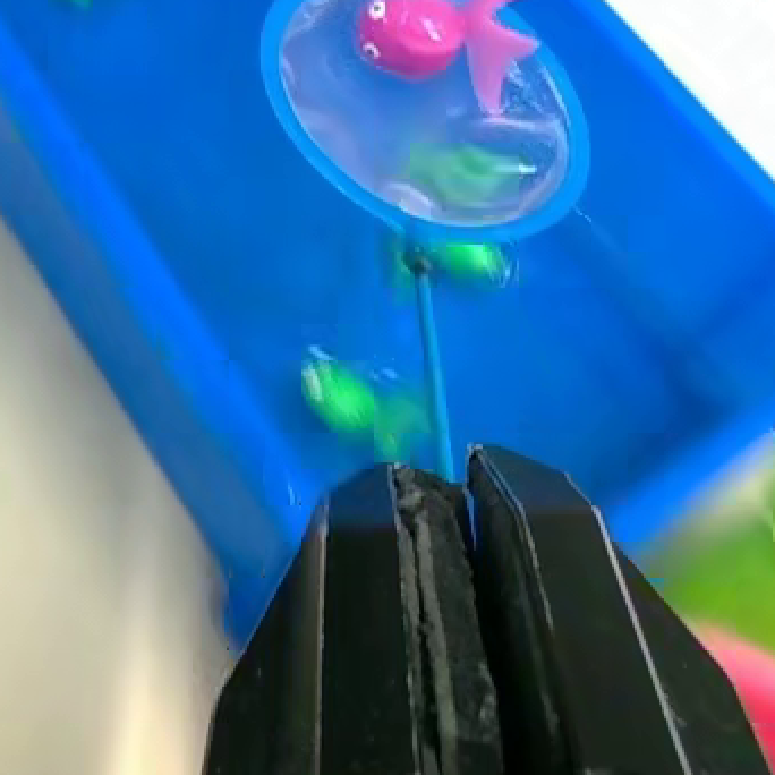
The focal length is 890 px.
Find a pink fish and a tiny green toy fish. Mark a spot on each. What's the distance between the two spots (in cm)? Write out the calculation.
Pink fish: pixel (415, 32), depth ≈ 19.6 cm
Tiny green toy fish: pixel (467, 175), depth ≈ 19.1 cm
Gap across the image ≈ 3.5 cm
Depth gap = 19.6 - 19.1 = 0.5 cm
Distance = √(gap across the image² + depth gap²) = √(3.5² + 0.5²) = 3.5 cm
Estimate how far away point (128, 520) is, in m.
0.223
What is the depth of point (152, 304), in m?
0.182
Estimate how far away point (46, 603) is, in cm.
20.9
